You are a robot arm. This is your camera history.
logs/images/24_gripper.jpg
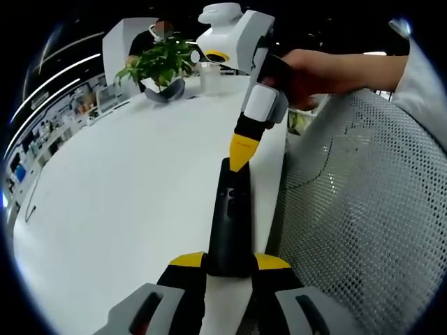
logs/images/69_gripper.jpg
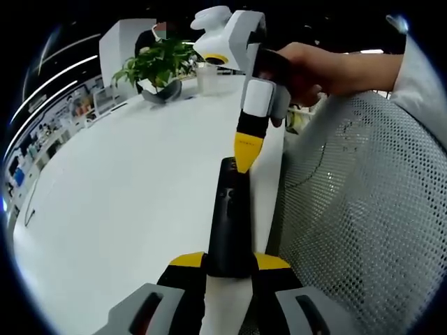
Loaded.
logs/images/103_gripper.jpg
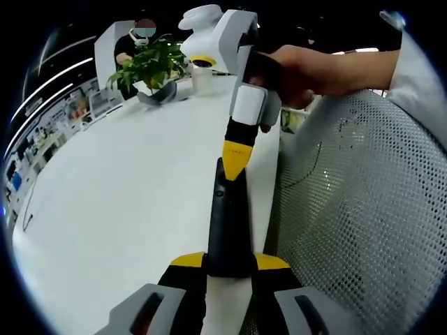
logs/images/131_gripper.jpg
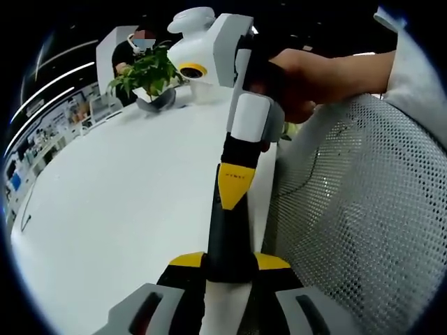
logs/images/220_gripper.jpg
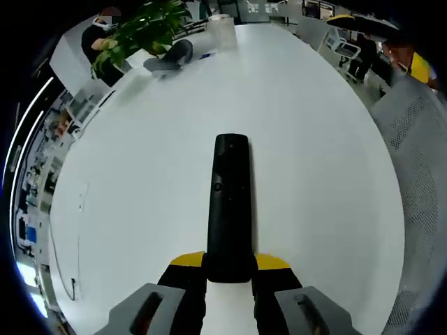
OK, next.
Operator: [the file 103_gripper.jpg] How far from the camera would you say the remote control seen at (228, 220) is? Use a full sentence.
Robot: Looking through the camera, the remote control seen at (228, 220) is about 136 mm away.
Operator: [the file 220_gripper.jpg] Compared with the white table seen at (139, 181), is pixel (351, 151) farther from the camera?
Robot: no
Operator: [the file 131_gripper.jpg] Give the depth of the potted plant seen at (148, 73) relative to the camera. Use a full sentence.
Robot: The z-distance from the camera to the potted plant seen at (148, 73) is 420 mm.
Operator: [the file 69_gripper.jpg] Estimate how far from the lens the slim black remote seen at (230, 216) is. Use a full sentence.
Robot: The camera is separated from the slim black remote seen at (230, 216) by 135 mm.
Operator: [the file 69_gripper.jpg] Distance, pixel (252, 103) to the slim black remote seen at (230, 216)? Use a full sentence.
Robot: A straight line from pixel (252, 103) to the slim black remote seen at (230, 216) would be 102 mm long.
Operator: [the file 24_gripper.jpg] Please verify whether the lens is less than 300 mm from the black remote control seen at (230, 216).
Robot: yes
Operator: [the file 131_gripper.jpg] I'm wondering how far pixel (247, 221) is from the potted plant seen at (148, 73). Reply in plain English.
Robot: Straight-line distance, the potted plant seen at (148, 73) to pixel (247, 221): 661 mm.
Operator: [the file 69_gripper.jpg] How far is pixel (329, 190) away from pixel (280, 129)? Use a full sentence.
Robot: In the real scene, pixel (329, 190) and pixel (280, 129) are separated by 215 mm, point to point.
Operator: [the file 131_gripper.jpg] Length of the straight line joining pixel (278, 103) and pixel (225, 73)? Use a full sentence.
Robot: In the real scene, pixel (278, 103) and pixel (225, 73) are separated by 66 mm, point to point.
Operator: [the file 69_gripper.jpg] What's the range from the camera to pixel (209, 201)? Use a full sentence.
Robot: Pixel (209, 201) is at a depth of 171 mm.
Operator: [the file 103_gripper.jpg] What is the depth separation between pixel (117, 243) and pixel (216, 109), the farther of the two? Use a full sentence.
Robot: The additional distance from the camera to pixel (216, 109), beyond pixel (117, 243), is 278 mm.
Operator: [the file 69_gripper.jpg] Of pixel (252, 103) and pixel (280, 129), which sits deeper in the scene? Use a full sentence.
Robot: Out of pixel (252, 103) and pixel (280, 129), the one further from the camera is pixel (280, 129).
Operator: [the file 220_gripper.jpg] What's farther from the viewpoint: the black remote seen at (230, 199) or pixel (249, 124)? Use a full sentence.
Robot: Comparing pixel (249, 124) and the black remote seen at (230, 199), the more distant object is pixel (249, 124).
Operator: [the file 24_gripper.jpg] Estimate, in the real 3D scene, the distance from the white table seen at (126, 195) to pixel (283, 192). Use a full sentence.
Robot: The distance from the white table seen at (126, 195) to pixel (283, 192) is 226 mm.
